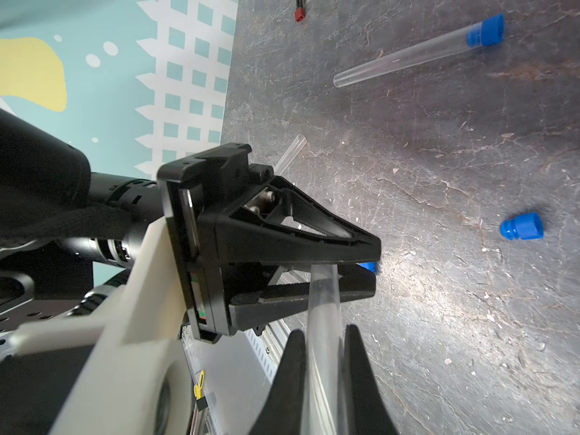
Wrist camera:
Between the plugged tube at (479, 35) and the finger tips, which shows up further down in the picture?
The finger tips.

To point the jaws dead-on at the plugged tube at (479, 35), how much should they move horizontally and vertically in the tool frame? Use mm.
Right: 115 millimetres; up: 115 millimetres.

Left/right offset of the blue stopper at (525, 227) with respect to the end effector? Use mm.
Right: 134 millimetres.

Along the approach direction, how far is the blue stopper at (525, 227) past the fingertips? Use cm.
7.6 centimetres.

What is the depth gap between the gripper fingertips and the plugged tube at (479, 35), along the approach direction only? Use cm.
14.8 centimetres.

